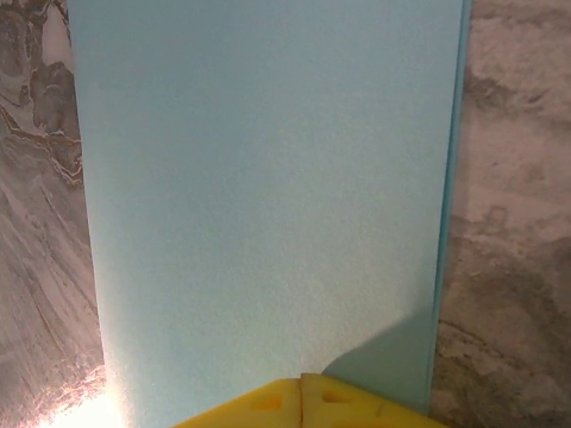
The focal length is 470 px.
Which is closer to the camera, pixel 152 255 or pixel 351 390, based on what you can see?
pixel 351 390

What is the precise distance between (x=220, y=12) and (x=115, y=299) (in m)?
0.093

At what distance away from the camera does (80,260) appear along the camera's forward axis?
0.513 feet

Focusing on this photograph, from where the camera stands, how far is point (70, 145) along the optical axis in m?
0.145

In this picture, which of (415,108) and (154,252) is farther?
(154,252)

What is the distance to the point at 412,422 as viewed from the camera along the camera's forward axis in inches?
2.76

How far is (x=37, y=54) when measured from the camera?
0.150 m

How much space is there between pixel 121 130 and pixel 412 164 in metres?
0.083

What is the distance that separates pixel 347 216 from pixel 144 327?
8.3cm

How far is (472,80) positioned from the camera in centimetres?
6.2

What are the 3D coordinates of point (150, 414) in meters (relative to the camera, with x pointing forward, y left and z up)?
(0.143, 0.042, -0.062)

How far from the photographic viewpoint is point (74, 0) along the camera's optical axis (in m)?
0.128

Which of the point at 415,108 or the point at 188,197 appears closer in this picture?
the point at 415,108

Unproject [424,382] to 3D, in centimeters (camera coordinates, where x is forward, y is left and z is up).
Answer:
(7.5, -2.3, -2.8)

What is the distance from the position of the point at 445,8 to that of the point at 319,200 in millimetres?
36

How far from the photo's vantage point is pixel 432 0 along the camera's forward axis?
64mm

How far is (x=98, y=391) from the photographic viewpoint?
16.7cm

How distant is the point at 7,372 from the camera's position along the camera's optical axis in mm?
244

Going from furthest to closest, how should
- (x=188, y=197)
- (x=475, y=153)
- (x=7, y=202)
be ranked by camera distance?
(x=7, y=202) → (x=188, y=197) → (x=475, y=153)

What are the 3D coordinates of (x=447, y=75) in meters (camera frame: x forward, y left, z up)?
(0.064, -0.022, 0.019)

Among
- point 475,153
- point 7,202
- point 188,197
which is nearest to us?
point 475,153

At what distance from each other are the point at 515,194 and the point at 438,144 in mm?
13
